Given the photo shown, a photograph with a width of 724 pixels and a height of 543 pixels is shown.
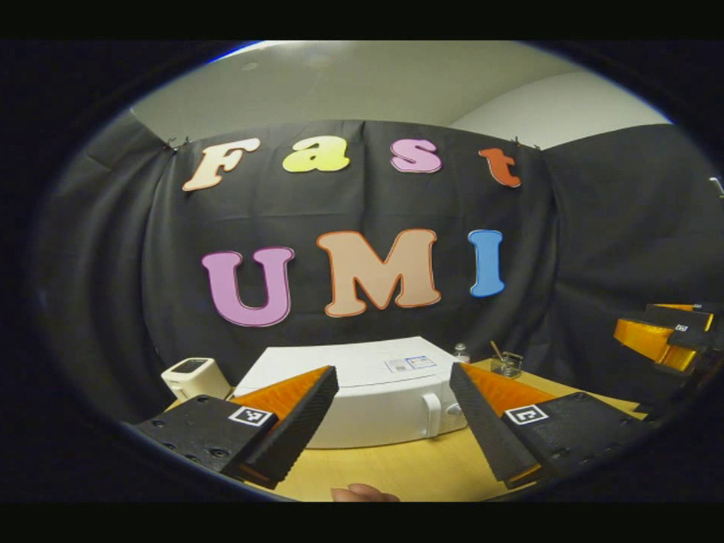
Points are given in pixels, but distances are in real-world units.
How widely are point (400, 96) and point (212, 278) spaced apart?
1.10 meters

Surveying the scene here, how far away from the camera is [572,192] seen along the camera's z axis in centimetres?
56.2

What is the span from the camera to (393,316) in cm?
64.1

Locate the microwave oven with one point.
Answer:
[366,392]

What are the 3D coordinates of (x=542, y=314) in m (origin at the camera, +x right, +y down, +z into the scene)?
(0.579, 0.158, 0.605)

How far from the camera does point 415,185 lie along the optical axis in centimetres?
65.4

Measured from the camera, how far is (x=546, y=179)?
0.62 metres

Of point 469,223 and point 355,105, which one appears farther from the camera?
point 355,105

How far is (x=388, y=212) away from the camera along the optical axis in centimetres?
63.9

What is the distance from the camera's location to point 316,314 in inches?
24.20

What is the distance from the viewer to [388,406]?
0.978 feet

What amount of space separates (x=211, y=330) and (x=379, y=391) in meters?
0.55

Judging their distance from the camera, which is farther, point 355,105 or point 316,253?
point 355,105

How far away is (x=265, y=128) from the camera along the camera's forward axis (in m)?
0.61

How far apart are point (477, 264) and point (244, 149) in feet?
2.69

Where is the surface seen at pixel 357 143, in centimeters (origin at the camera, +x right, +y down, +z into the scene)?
(-2.5, -44.3, 64.1)

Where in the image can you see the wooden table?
[404, 467]

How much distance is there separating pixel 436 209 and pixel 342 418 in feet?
2.08
